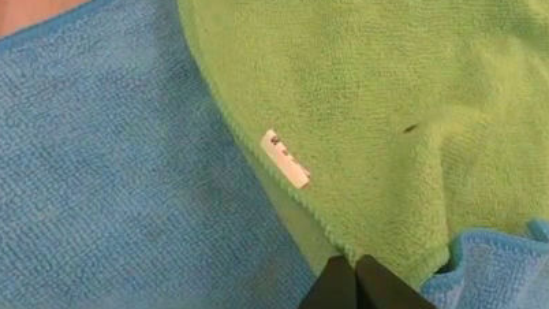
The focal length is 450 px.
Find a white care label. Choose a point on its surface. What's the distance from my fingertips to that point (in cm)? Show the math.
Where the fingertips would meet: pixel (342, 272), depth ≈ 10.9 cm
White care label: pixel (291, 168), depth ≈ 17.3 cm
Forward = object depth - fingertip depth = 17.3 - 10.9 = 6.4 cm
Right of the fingertips ≈ -1.4 cm
Down from the fingertips ≈ -2.9 cm
Straight-line distance = √(forward² + right² + down²) = √(6.4² + (-1.4)² + (-2.9)²) = 7.2 cm
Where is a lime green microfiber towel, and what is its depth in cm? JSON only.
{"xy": [488, 86], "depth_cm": 21.4}
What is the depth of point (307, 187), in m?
0.17
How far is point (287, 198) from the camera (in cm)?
16.6
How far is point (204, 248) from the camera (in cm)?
15.7
